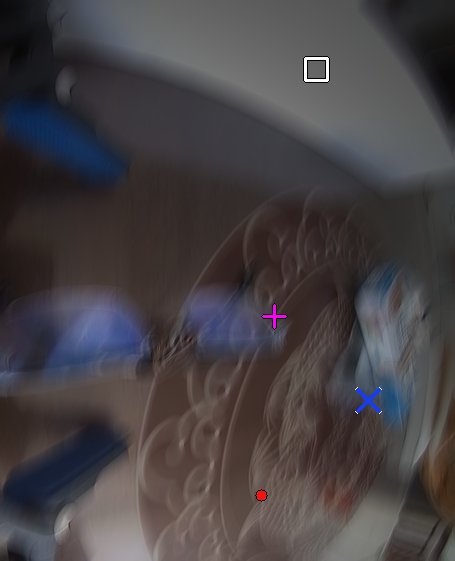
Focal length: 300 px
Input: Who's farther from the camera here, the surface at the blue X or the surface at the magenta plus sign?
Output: surface at the blue X
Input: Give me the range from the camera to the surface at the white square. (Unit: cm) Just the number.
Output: 12.8
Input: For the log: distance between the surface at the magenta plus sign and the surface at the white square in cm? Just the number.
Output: 14.4
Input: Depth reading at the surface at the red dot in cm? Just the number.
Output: 15.5
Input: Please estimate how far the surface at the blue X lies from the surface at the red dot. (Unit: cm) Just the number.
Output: 12.7
